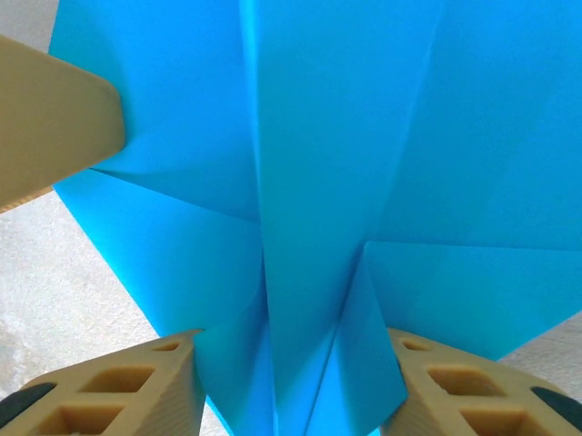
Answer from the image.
Query: Along the approach direction, how far is the paper @ (340, 172) past the fingertips?
Result: 0.2 inches.
Query: Move the jaws to point at the paper @ (340, 172): how far each way?
Result: 0.4 inches to the right, 1.8 inches up.
